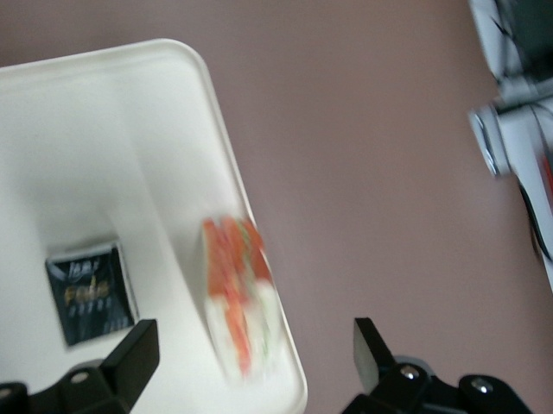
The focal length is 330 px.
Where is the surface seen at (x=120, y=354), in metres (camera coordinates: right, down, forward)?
(-0.053, 0.049, 0.109)

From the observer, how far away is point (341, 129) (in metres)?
0.359

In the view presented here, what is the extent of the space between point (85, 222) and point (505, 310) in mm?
477

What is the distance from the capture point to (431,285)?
0.380m

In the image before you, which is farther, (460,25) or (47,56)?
(460,25)

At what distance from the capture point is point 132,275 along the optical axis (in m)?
0.300

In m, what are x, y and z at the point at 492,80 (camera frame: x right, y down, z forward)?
(0.266, -0.160, 0.414)

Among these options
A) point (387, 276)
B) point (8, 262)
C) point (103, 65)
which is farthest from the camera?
point (387, 276)

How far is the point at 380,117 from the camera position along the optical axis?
1.220 ft

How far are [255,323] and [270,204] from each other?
11.5 centimetres

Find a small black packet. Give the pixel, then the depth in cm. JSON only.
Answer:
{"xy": [90, 291], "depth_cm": 26.6}

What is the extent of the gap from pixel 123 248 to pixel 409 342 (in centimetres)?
31.6

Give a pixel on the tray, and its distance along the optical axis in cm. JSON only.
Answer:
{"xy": [104, 147], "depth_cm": 29.9}

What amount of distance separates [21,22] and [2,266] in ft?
0.689

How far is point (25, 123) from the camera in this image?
28.4 centimetres

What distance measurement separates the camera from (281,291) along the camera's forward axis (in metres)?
0.335

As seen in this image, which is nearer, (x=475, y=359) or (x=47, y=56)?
(x=47, y=56)

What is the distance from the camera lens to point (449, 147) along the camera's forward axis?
15.50 inches

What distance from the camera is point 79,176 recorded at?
29.3cm
